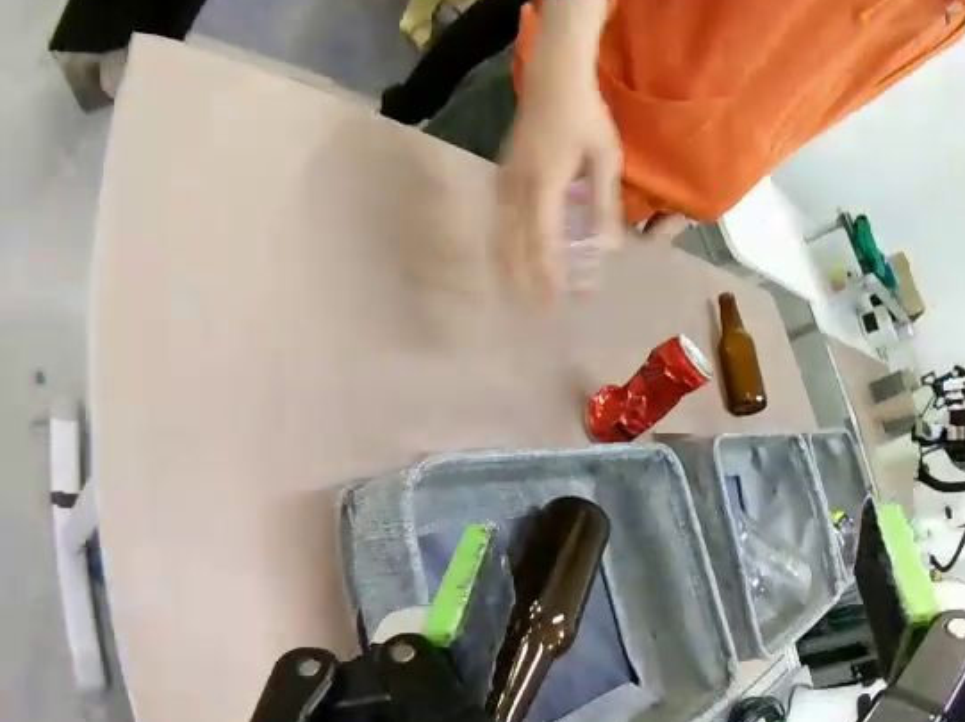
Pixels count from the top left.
(1) Width of the dented red metal can located at (646, 393) please.
Solution: Roughly 4.7cm
(2) Of the table located at (270, 368) and the dented red metal can located at (646, 393), which is a longer way from the camera?
Solution: The dented red metal can
(3) What is the longest measurement of the dented red metal can located at (646, 393)?
Solution: Roughly 12.8cm
